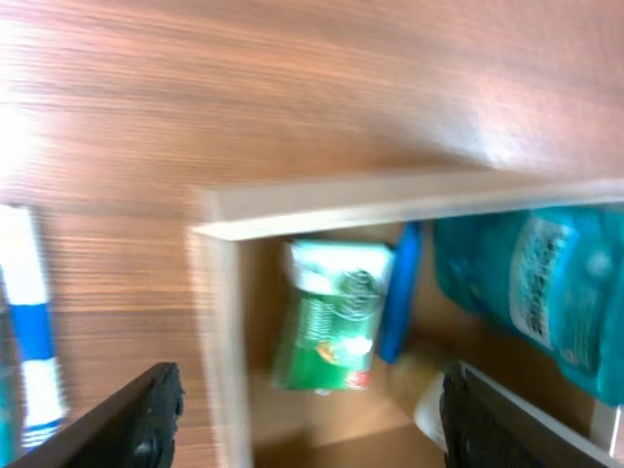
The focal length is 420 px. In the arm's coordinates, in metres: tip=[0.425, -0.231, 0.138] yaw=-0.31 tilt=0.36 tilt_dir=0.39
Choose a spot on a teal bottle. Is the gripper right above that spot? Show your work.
Teal bottle: at (588, 277)
Where the gripper would land: (239, 237)
Offset right in the picture ~ 0.120 m
Offset up in the picture ~ 0.003 m
Picture right, in the arm's axes = (cos(yaw), sin(yaw)) = (cos(-0.31), sin(-0.31)) = (0.952, -0.305)
Picture up, in the arm's axes = (-sin(yaw), cos(yaw)) = (0.305, 0.952)
Move = offset right * picture right + offset up * picture up = 0.120 * (0.952, -0.305) + 0.003 * (0.305, 0.952) = (0.115, -0.034) m
New position = tip + move = (0.425, -0.231) + (0.115, -0.034) = (0.540, -0.265) m
Distance to move = sqrt(0.115**2 + (-0.034)**2) = 0.120 m
Lined up (within 0.02 m)? 0.120 >= 0.02, so no
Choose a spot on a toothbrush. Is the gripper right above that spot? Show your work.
Toothbrush: at (9, 220)
Where the gripper would land: (239, 237)
Offset right in the picture ~ -0.109 m
Offset up in the picture ~ 0.015 m
Picture right, in the arm's axes = (cos(yaw), sin(yaw)) = (cos(-0.31), sin(-0.31)) = (0.952, -0.305)
Picture up, in the arm's axes = (-sin(yaw), cos(yaw)) = (0.305, 0.952)
Move = offset right * picture right + offset up * picture up = -0.109 * (0.952, -0.305) + 0.015 * (0.305, 0.952) = (-0.099, 0.048) m
New position = tip + move = (0.425, -0.231) + (-0.099, 0.048) = (0.326, -0.183) m
Distance to move = sqrt((-0.099)**2 + 0.048**2) = 0.110 m
Lined up (within 0.02 m)? 0.110 >= 0.02, so no
